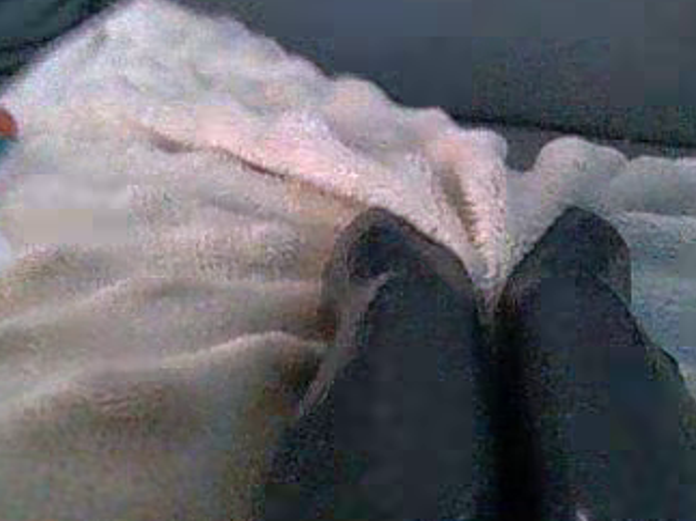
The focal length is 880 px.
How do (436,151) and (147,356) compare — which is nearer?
(147,356)

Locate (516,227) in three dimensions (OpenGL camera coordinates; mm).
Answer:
(19, 4, -97)

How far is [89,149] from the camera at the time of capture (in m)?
0.150

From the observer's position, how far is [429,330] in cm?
7.3

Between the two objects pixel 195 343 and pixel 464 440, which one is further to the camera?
pixel 195 343

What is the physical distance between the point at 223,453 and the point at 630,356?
3.6 centimetres

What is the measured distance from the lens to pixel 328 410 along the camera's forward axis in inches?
2.64

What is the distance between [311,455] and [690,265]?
0.222ft

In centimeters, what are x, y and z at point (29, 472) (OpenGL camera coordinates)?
(-2.5, -1.7, -7.3)

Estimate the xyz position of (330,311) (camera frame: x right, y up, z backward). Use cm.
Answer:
(-0.2, -0.5, -9.1)

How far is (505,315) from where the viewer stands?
8.3 centimetres

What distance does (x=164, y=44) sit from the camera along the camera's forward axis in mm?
185

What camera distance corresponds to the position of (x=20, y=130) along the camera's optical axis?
16.8 cm

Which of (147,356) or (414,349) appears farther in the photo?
(147,356)

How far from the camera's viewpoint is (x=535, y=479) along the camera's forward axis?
0.062 metres

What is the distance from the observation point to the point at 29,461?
2.91 inches

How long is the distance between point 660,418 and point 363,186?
5.9 cm

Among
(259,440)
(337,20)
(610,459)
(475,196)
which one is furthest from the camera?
(337,20)

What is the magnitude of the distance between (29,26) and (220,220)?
1.861 ft

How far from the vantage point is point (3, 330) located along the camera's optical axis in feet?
0.321

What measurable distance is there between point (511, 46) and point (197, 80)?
1.682ft

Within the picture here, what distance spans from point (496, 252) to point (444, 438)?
1.39 inches

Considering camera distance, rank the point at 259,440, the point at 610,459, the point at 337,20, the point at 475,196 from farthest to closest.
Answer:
the point at 337,20 > the point at 475,196 > the point at 259,440 > the point at 610,459
